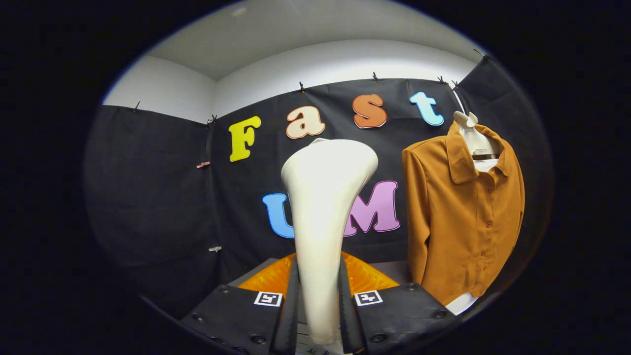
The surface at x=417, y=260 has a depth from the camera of 0.279 meters.
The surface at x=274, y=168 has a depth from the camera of 0.933 meters.
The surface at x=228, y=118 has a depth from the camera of 1.030 meters.
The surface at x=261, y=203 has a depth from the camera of 0.943 meters.
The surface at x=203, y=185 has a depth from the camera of 1.004 meters.
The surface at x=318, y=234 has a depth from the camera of 0.114 meters.
